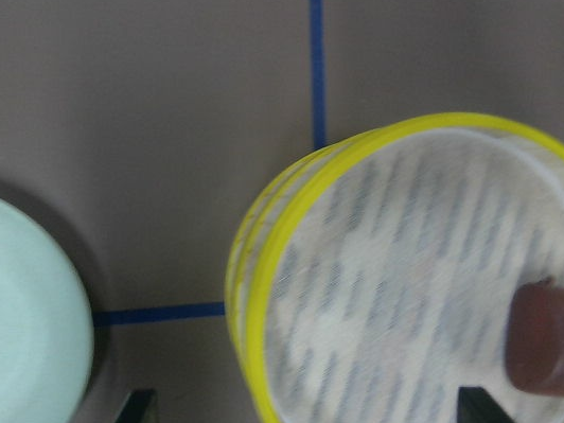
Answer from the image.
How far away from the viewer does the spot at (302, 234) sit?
27.1 cm

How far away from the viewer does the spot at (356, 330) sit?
28.1 cm

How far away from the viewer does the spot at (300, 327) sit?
27.3 cm

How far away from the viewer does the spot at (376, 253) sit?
28.1 cm

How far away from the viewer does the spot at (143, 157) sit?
33.7 cm

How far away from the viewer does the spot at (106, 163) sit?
33.2 cm

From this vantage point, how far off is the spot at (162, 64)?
33.6 cm

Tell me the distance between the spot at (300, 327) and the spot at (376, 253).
6.0 cm

